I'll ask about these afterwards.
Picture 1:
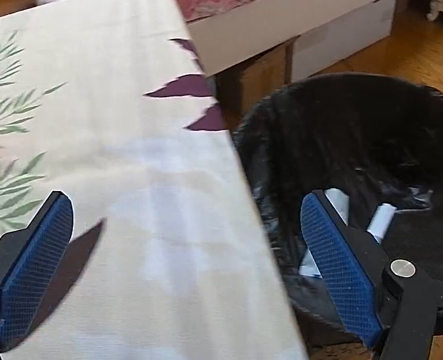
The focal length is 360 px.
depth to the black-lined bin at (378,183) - 39.0 centimetres
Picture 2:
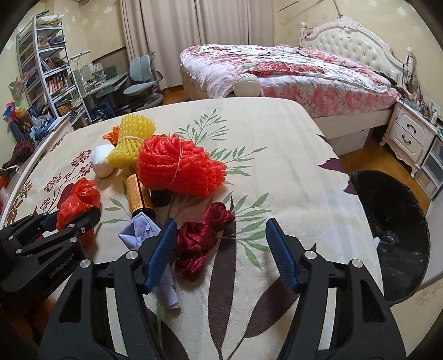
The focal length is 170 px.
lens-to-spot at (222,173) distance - 16.2 centimetres
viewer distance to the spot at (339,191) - 15.9 centimetres
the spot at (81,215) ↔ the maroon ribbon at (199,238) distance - 11.7 centimetres
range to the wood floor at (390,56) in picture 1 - 131.2 centimetres
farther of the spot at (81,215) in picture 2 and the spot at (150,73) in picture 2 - the spot at (150,73) in picture 2
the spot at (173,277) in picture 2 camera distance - 11.4 centimetres
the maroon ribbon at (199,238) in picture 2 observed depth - 11.8 centimetres
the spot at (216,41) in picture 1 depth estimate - 81.7 centimetres
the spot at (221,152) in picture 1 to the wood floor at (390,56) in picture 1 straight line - 138.9 centimetres
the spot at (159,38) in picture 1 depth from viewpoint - 29.7 centimetres
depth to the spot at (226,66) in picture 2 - 60.0 centimetres
